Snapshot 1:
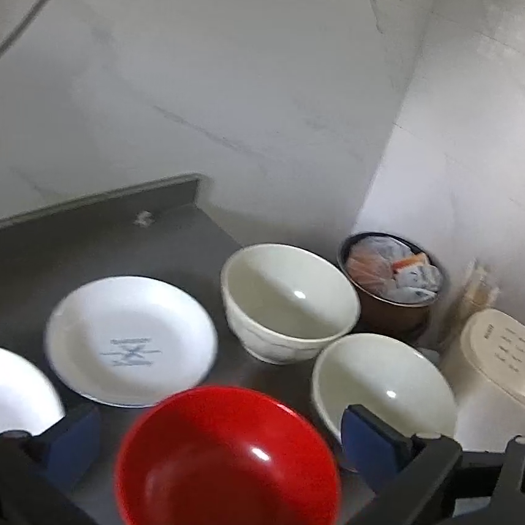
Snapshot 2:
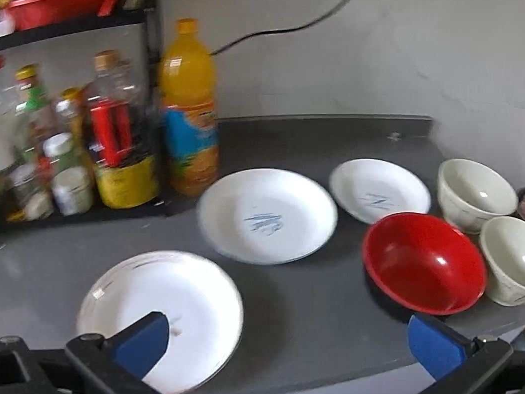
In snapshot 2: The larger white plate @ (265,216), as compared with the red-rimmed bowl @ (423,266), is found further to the left in the image.
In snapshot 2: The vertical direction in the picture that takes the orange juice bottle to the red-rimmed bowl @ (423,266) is down.
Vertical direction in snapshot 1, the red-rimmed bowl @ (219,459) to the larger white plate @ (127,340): up.
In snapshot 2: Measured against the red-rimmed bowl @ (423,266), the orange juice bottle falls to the left in the image.
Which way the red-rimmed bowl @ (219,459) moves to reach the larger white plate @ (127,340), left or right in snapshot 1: left.
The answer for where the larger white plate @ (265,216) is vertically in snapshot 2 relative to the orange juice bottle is down.
